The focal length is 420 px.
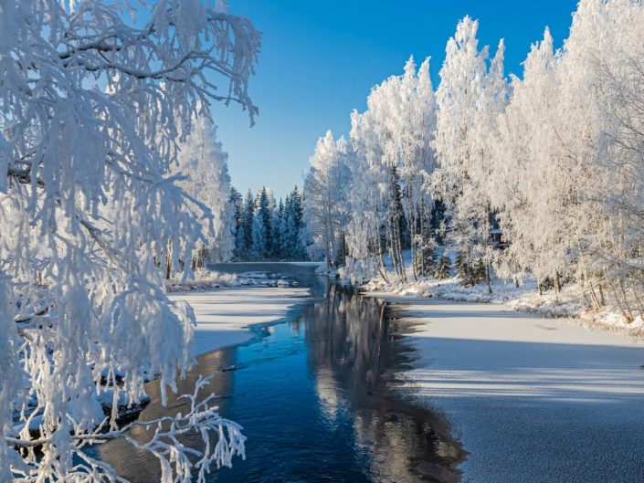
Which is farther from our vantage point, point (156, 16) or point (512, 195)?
point (512, 195)

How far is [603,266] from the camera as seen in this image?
10305 millimetres

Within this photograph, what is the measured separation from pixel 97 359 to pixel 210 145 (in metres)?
28.1

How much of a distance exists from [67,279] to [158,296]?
39cm

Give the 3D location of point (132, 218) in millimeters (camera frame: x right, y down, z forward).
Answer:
(-929, -112, 2074)

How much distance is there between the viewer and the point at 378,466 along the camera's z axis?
200 inches

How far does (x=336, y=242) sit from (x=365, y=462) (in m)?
37.8

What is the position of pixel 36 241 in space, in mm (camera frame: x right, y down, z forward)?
(-1723, 0, 2543)

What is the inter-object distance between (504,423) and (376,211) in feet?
73.8

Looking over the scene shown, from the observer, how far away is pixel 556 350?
10031mm

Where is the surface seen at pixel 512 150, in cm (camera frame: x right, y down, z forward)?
(767, -369, 1703)

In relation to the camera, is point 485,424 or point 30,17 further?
point 485,424

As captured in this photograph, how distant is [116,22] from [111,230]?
1.09 m

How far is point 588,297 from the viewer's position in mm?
16219

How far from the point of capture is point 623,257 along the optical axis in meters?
11.1

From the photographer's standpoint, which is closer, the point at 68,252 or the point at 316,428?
the point at 68,252

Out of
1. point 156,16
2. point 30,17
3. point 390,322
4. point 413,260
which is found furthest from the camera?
point 413,260

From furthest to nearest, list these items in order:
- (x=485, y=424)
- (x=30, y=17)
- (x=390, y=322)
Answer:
1. (x=390, y=322)
2. (x=485, y=424)
3. (x=30, y=17)

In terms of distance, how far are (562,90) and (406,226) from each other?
95.1 ft

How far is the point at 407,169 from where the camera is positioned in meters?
25.1

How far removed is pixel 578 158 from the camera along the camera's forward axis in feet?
43.4

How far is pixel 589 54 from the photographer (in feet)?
38.2

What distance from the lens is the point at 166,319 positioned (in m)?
1.91
